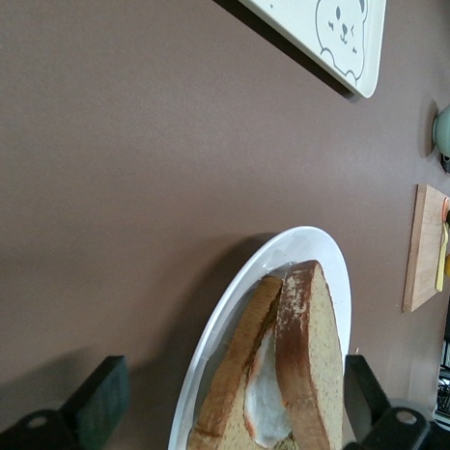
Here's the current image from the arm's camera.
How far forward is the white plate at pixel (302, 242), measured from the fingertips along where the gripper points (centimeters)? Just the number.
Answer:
10.3
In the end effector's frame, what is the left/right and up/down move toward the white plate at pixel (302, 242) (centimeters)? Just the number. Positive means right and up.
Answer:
(4.0, 3.9)
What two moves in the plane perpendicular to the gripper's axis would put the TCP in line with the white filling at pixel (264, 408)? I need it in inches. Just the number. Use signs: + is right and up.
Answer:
(0.5, -2.1)
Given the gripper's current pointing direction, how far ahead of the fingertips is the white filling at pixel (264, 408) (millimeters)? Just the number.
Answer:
53
